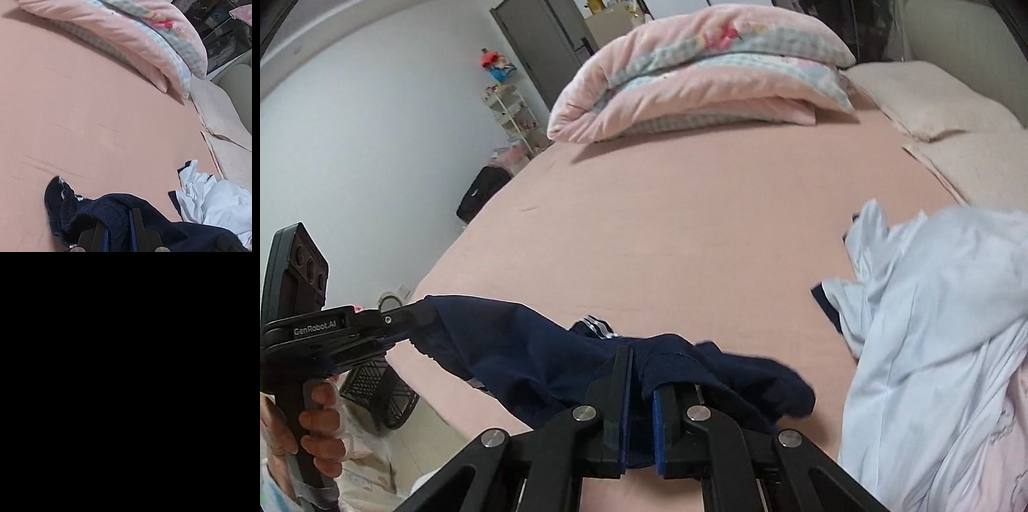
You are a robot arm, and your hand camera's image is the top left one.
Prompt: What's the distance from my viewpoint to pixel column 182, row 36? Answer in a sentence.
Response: Its depth is about 743mm.

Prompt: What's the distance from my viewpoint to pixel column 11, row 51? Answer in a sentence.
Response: Its depth is about 507mm.

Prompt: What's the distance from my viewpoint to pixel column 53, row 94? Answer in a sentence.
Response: Its depth is about 472mm.

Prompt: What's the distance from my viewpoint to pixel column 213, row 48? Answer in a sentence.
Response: Its depth is about 2068mm.

